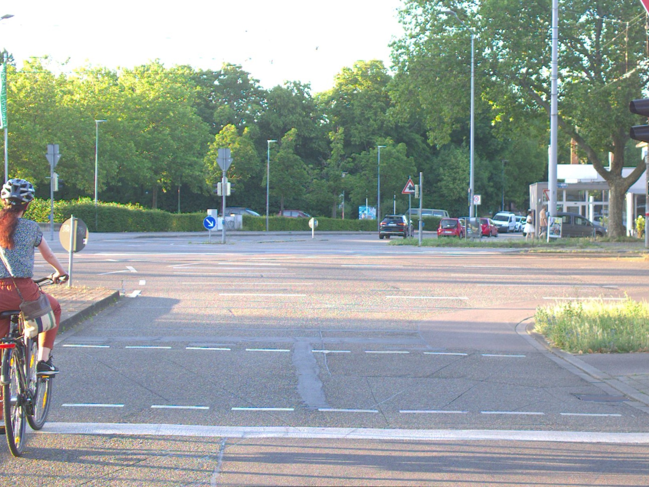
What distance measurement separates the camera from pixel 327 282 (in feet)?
93.7

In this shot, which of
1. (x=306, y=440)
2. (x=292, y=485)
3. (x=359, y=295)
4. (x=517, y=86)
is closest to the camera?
(x=292, y=485)

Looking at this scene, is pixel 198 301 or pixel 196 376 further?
pixel 198 301

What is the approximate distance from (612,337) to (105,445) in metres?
9.17

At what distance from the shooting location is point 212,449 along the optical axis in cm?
945

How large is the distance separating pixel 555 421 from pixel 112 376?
4.39 meters

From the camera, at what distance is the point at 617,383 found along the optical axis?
1393 centimetres

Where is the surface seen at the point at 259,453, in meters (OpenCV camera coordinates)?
(-0.44, 1.41, 9.42)

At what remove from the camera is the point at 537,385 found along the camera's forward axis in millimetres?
13687

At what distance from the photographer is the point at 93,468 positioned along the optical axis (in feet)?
28.5

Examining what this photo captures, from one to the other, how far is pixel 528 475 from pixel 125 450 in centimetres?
271

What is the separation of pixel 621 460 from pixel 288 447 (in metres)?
2.25

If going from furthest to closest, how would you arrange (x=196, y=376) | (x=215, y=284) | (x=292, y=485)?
(x=215, y=284), (x=196, y=376), (x=292, y=485)

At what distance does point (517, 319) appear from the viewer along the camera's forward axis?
840 inches

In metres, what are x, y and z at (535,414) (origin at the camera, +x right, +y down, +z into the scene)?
(1.78, 1.42, 11.70)

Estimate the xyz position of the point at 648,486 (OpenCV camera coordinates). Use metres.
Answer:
(1.97, 1.46, 8.43)

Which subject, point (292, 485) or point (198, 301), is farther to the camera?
point (198, 301)

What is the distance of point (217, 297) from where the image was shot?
24.3 meters

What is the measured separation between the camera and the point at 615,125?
63.0m

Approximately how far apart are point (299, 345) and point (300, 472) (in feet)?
25.8

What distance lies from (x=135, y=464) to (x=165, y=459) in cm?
25

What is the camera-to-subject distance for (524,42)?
63995mm

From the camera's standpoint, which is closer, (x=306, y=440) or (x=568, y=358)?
(x=306, y=440)
